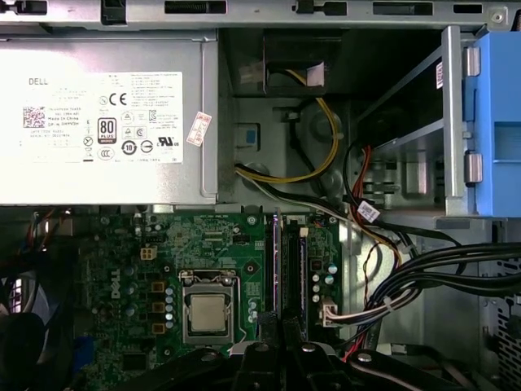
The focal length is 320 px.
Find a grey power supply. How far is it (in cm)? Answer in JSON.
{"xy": [107, 122], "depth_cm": 14.9}
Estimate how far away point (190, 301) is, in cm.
28.2
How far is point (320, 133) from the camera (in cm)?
30.1
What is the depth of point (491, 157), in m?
0.137
